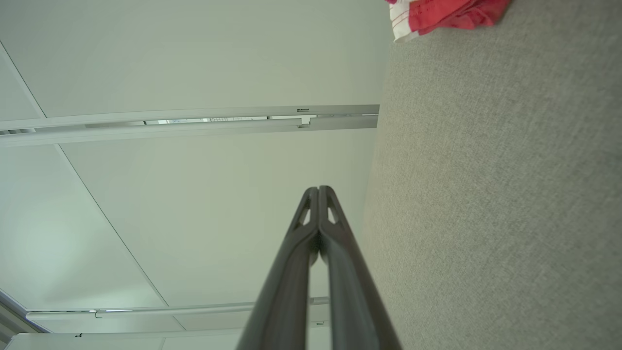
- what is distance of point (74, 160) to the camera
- It's roughly 27.7 inches from the lens.
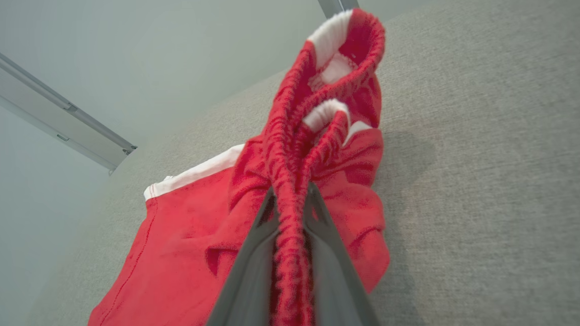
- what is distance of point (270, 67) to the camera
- It's roughly 26.8 inches from the lens.
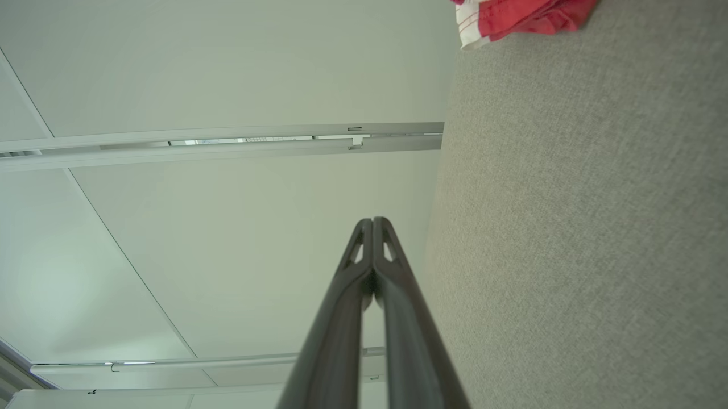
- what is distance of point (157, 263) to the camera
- It's roughly 33.9 inches from the lens.
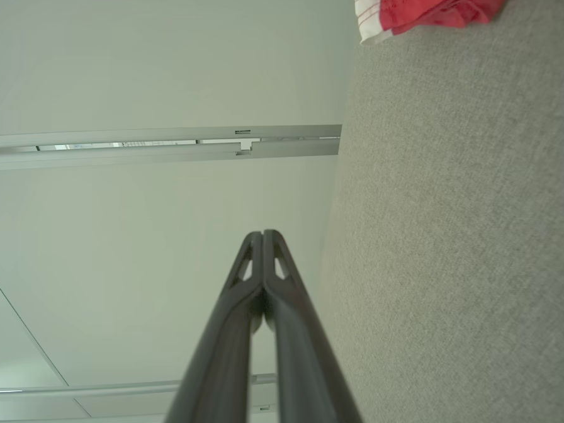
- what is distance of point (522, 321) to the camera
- It's roughly 5.9 inches from the lens.
